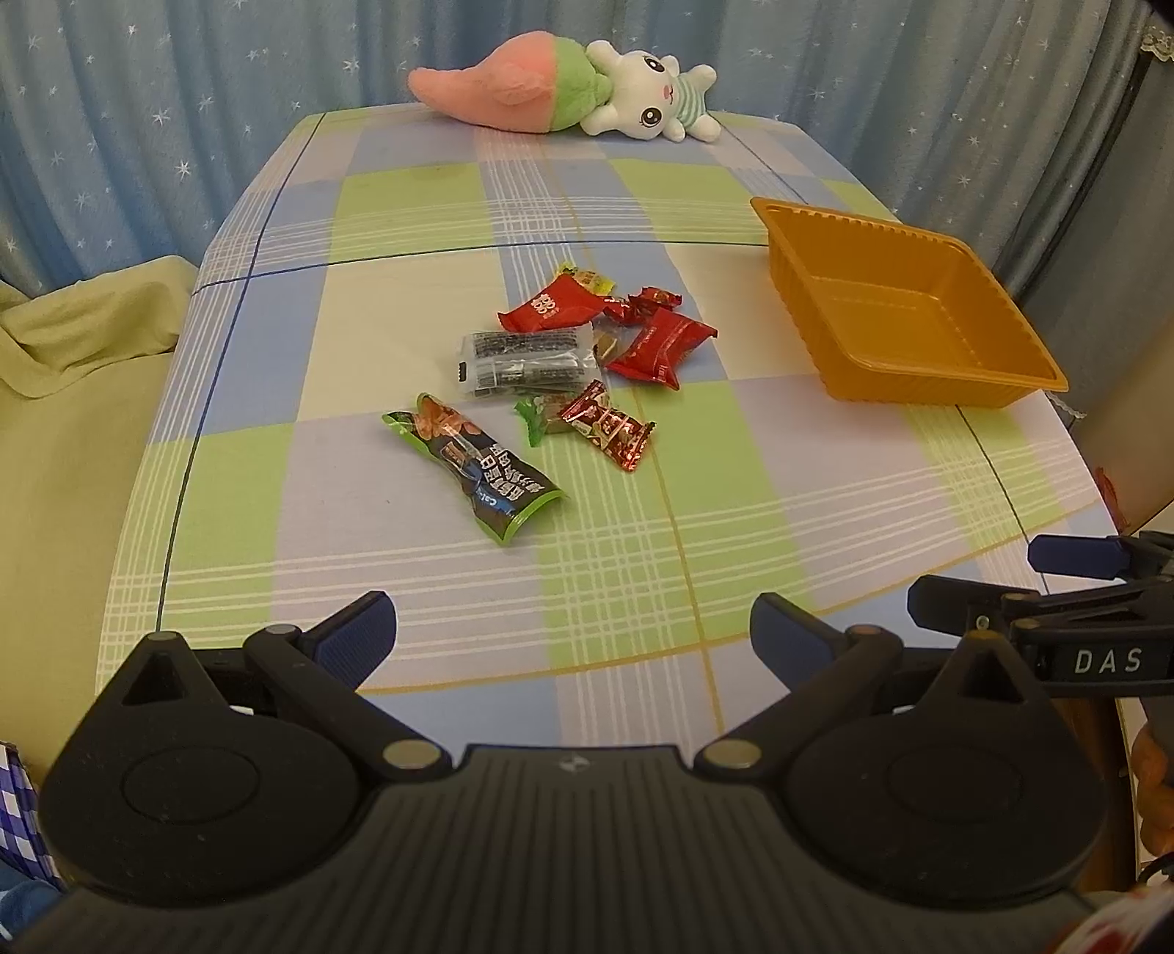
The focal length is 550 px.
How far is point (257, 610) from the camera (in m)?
0.253
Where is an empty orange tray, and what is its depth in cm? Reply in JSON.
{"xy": [947, 382], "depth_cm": 34.7}
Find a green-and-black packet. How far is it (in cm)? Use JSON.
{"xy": [478, 467], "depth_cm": 29.4}
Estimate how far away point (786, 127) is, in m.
0.733
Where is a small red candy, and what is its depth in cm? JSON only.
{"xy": [607, 428], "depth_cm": 32.3}
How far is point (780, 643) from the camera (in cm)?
11.4
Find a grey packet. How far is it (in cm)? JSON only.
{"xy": [527, 362], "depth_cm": 33.6}
